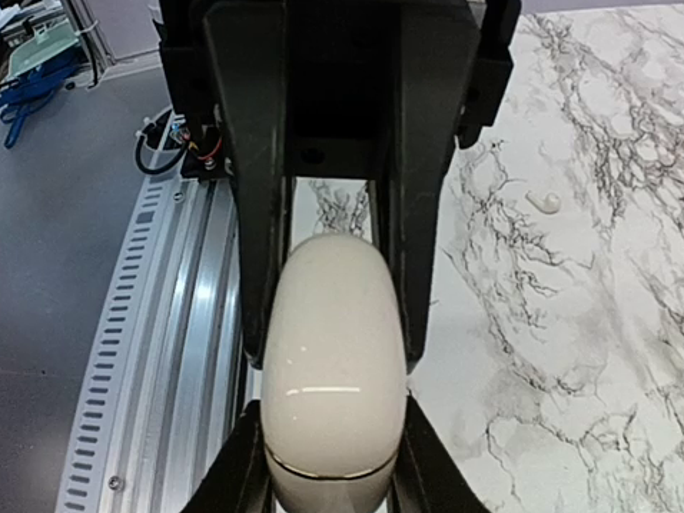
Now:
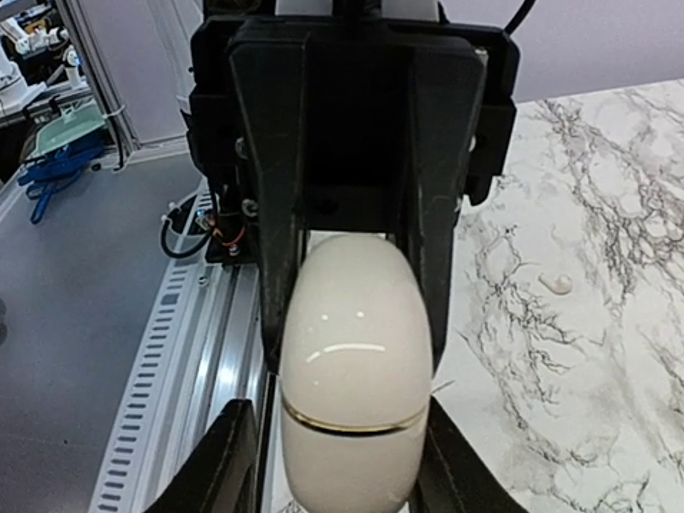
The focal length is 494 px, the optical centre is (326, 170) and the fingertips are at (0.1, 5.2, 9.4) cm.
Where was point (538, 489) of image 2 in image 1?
[524, 417]
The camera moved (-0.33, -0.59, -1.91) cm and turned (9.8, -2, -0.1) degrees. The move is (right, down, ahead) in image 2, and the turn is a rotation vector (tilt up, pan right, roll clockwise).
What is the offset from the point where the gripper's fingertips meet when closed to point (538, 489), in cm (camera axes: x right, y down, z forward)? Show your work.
Match in image 1: (524, 417)
Lens distortion: too large to triangulate
Estimated depth ~ 25.0 cm
Right of the camera ~ 13.5 cm
Down from the camera ~ 20.4 cm
From the fingertips = (right, down, depth) - fingertips = (13.5, 20.4, 25.0) - (0.1, 5.2, 9.4) = (13.4, 15.2, 15.6) cm
Between the fingers? no
